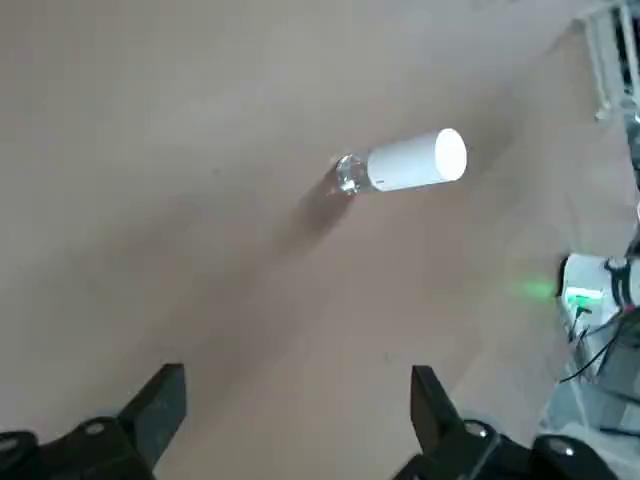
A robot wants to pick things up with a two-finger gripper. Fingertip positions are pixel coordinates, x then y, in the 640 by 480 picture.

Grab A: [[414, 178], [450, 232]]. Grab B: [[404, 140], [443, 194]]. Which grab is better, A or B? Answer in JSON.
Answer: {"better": "B", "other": "slips"}

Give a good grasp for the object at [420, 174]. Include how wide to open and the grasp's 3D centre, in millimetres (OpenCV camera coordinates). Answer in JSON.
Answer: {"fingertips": [[422, 126], [436, 192]], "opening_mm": 80, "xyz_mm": [129, -103, 463]}

